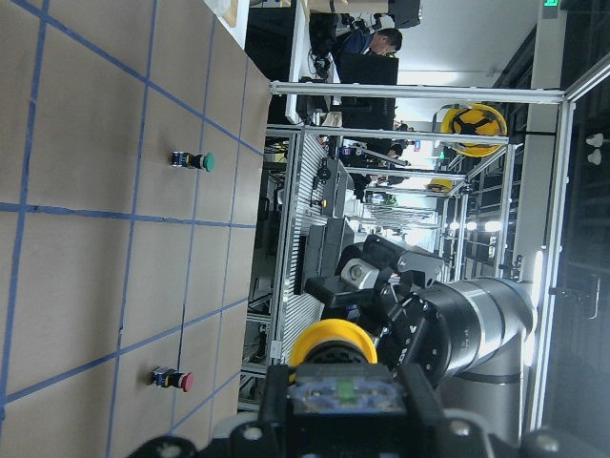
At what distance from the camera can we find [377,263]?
0.383 m

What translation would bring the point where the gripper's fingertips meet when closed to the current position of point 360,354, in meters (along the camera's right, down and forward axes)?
(0.009, -0.006, 0.021)

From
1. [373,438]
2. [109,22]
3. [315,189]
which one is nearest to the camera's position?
[373,438]

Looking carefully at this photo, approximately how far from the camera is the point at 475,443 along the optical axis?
10.6cm

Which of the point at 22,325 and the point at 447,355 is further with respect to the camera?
the point at 22,325

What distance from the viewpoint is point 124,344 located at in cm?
82.3

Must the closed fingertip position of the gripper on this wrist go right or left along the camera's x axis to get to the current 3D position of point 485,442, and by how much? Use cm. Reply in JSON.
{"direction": "right", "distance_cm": 3.1}

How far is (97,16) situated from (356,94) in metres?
0.863

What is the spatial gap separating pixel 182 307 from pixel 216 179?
34.2 cm

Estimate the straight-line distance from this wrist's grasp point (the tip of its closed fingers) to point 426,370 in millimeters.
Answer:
141

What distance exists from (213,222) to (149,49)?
49.9cm

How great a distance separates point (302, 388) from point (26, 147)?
56.2cm

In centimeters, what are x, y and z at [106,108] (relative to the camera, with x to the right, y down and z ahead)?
(-31.8, -18.8, 69.0)

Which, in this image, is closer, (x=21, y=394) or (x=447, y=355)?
(x=447, y=355)

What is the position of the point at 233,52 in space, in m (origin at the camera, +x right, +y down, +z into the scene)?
(-0.202, -0.467, 1.168)

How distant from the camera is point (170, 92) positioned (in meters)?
0.875

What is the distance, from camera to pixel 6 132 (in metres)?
0.518

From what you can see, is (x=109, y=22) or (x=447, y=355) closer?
(x=447, y=355)

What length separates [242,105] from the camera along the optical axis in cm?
128.6

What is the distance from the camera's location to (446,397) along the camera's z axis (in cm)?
41.0

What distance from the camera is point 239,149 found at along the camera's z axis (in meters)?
1.312

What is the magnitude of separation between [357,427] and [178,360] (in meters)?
1.032

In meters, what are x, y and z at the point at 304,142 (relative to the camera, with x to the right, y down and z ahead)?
(-0.019, -0.352, 1.814)

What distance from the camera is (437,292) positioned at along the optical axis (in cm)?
34.6

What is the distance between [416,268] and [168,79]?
0.696m

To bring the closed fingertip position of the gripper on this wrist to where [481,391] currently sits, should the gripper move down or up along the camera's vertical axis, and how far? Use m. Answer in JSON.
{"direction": "down", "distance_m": 0.090}

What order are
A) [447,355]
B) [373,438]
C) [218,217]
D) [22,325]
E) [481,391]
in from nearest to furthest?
[373,438]
[447,355]
[481,391]
[22,325]
[218,217]
